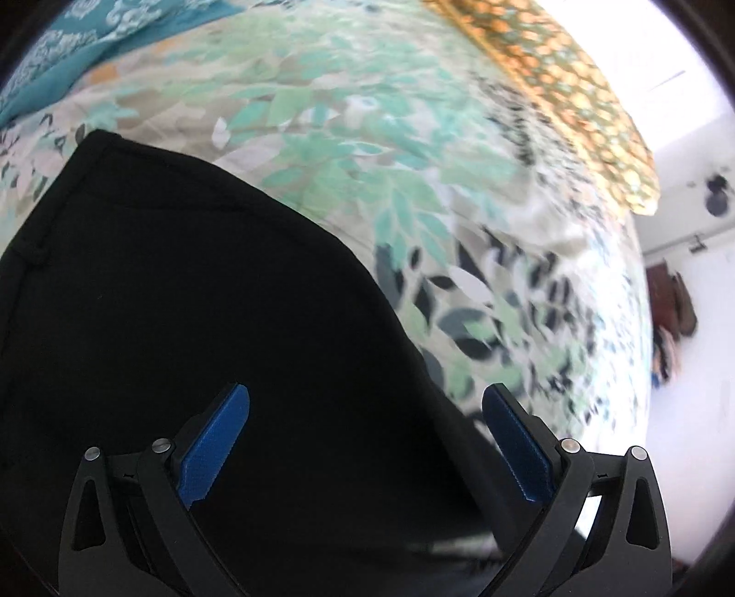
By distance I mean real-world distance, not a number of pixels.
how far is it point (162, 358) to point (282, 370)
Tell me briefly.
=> ~72 millimetres
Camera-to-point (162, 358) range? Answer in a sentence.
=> I'd say 127 millimetres.
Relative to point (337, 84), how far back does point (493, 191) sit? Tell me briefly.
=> Roughly 67 millimetres.
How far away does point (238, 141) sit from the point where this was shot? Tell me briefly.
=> Estimated at 182 millimetres.
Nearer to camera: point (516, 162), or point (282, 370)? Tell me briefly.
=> Point (282, 370).
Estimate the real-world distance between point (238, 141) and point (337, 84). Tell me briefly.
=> Roughly 139 millimetres.
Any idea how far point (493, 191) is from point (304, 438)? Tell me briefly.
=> 327 millimetres or so.
